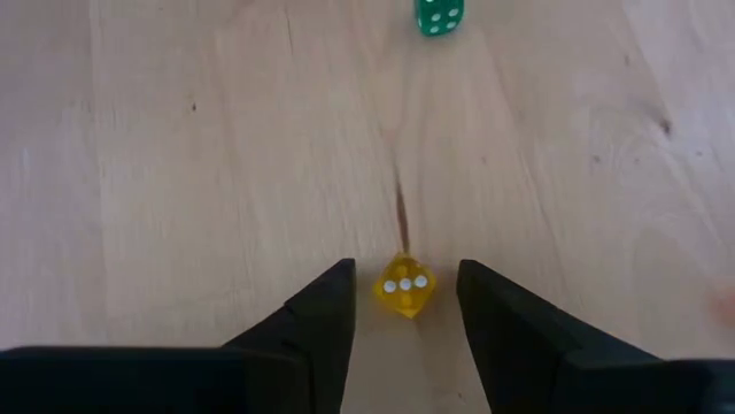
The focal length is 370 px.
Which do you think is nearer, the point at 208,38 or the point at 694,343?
the point at 694,343

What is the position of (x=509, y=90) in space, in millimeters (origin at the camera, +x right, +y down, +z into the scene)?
(49, -43, 131)

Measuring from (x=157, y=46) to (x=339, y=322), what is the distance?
131mm

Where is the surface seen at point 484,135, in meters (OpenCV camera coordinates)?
(0.039, -0.026, 0.127)

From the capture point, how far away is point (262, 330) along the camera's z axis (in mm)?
64

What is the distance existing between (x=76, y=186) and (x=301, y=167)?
0.261 feet

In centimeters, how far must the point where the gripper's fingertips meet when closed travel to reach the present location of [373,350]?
2.5

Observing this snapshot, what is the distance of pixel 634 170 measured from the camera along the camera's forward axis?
0.122m

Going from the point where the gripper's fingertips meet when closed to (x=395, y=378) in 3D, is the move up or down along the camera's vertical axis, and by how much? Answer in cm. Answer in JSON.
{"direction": "down", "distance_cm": 3.1}

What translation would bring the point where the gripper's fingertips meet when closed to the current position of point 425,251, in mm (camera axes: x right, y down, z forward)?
(7, -6, 9)

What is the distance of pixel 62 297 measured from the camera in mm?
119

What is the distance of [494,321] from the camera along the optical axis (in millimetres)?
82

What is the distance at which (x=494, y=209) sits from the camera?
12.1 cm

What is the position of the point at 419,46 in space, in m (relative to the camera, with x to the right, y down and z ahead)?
(0.018, -0.061, 0.137)

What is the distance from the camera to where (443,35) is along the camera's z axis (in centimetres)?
13.8

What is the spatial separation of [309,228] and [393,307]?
3.7 centimetres

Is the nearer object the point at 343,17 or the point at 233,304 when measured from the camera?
the point at 233,304

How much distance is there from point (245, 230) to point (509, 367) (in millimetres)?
88

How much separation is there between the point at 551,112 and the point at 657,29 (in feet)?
0.176

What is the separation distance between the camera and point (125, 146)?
0.432 feet

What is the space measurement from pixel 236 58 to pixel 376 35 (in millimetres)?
53

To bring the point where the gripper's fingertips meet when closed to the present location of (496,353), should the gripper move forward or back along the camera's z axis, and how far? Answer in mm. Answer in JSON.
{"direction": "back", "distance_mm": 28}

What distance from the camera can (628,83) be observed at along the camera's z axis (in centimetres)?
13.0

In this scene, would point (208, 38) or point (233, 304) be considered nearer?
point (233, 304)

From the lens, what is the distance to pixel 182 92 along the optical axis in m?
0.136
